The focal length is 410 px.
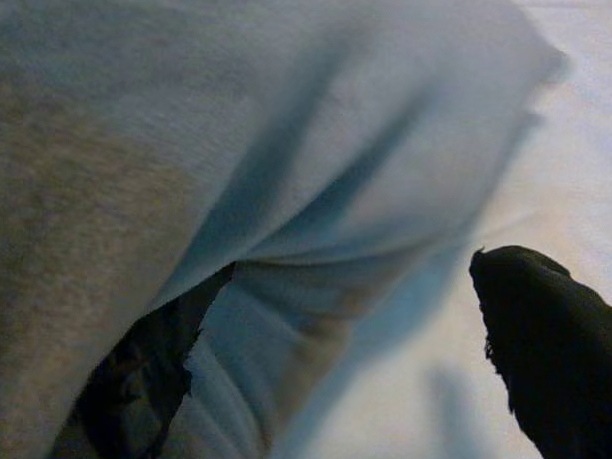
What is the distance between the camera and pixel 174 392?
0.071 metres

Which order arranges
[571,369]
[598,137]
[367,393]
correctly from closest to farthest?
[571,369]
[367,393]
[598,137]

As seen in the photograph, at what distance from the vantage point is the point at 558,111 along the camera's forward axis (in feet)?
0.933

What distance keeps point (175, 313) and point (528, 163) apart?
25.2cm

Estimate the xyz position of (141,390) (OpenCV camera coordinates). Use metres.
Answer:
(-0.026, 0.025, 0.064)

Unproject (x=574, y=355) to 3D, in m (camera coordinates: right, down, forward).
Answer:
(0.045, 0.021, 0.067)

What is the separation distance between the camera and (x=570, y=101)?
0.291 meters

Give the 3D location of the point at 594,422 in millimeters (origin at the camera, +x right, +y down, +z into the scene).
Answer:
(44, 30, 63)

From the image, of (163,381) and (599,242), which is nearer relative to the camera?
(163,381)

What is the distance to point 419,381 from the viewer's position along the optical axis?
0.179 meters

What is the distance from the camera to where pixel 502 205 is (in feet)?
0.761

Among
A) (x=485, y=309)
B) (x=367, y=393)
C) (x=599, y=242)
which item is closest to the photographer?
(x=485, y=309)

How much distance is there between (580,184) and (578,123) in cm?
6.0

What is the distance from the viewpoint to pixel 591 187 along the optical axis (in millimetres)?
244

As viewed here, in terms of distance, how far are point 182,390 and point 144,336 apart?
1.5 cm

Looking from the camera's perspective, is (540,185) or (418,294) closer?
(418,294)

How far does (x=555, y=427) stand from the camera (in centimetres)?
7.1

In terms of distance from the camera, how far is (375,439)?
16.7 cm

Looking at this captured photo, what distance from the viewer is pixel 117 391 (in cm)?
6.2

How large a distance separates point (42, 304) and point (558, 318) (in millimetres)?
86

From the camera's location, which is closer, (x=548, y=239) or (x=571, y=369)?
(x=571, y=369)

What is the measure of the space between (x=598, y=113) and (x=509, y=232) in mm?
141

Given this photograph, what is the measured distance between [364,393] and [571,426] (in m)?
0.116
